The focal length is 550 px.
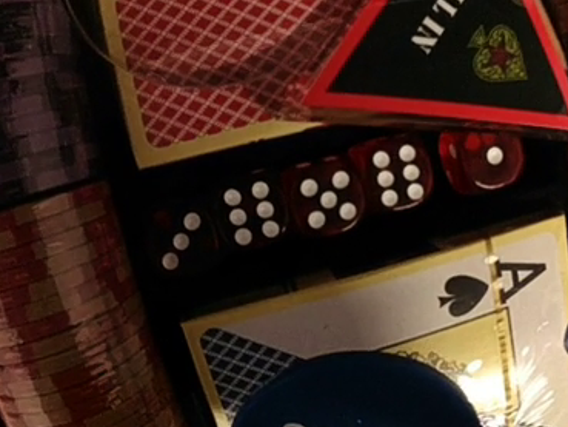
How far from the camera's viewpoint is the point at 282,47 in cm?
10.1

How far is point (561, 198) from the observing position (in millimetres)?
120

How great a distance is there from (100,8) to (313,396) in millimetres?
81

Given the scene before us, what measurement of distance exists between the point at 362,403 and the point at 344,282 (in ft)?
0.106

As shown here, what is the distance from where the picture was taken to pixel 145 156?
4.17 inches

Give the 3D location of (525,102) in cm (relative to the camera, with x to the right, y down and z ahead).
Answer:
(4.8, -2.2, 10.0)

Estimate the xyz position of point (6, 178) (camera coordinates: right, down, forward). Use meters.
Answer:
(-0.049, -0.006, 0.087)

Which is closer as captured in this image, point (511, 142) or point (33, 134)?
point (33, 134)

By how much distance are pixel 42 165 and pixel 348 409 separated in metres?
0.067

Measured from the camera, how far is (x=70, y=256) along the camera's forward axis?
9.3 cm

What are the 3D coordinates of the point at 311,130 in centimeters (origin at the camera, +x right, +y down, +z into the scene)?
(0.6, -1.7, 11.3)

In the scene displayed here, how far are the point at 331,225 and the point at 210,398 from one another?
4.6 centimetres

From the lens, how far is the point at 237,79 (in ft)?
0.334

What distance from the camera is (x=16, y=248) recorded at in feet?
0.292

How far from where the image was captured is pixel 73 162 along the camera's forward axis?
95 millimetres

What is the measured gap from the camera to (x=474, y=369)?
118mm

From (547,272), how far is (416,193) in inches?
1.47

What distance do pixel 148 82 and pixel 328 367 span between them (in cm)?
6.3

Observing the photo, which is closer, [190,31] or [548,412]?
[190,31]

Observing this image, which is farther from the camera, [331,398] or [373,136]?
[373,136]

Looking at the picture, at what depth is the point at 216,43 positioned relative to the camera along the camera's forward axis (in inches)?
3.91
